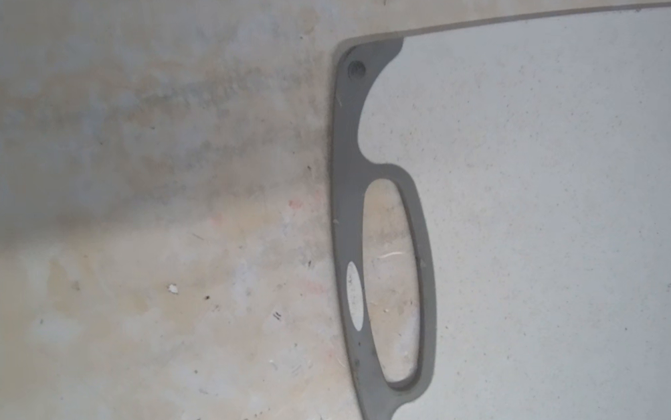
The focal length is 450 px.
Operator: between the surface at column 344, row 284 and the surface at column 587, row 110 which is further from camera
Robot: surface at column 587, row 110
Operator: How far away does the surface at column 502, row 221 sit from the point where this was shot, in cm?
Robot: 21.8
Operator: In this picture, how far from the camera is the surface at column 547, row 398, in cm?
Robot: 22.9
Operator: In this image, is the surface at column 459, row 43 over 10 cm away from the camera? Return a boolean.
Robot: True
Operator: Estimate depth: the surface at column 241, row 111. Give it in cm.
Robot: 18.3
